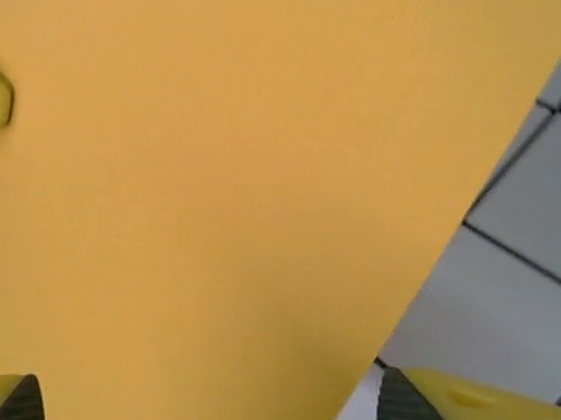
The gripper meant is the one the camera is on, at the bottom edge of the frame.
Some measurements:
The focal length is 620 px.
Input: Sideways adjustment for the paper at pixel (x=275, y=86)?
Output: right by 15 millimetres
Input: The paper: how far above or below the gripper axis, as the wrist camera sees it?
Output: up by 30 millimetres
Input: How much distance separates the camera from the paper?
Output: approximately 135 millimetres
